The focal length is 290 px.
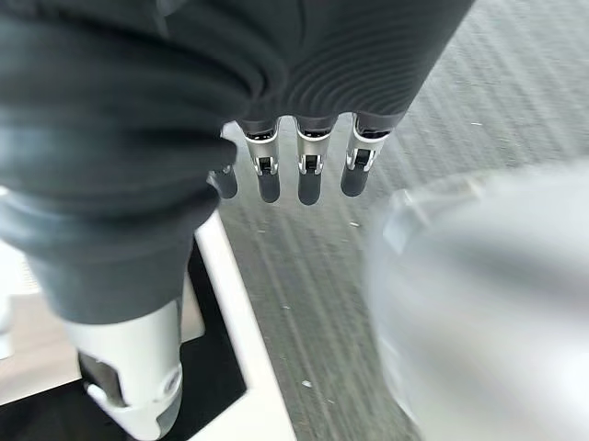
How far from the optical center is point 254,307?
613 millimetres

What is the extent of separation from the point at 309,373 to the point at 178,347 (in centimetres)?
50.7

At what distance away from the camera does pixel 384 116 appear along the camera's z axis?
9.6 centimetres

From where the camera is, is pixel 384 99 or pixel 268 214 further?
pixel 268 214

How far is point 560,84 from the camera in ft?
1.72

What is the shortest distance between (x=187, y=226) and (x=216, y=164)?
15mm

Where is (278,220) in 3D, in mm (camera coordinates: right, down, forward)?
(-5, -32, 617)

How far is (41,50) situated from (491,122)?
70.1 cm

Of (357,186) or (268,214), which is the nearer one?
(357,186)

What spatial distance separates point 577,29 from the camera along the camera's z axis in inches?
20.16

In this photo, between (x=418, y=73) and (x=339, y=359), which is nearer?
(x=418, y=73)

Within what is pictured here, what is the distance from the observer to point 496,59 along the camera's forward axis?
0.56 meters

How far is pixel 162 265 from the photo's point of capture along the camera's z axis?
0.06 metres

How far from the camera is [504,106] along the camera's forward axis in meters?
0.55

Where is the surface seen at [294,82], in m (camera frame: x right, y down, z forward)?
(0.004, -0.037, 0.072)

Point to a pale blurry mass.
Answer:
[483, 304]

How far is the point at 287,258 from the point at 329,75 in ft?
1.77

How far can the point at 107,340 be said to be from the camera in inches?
2.81
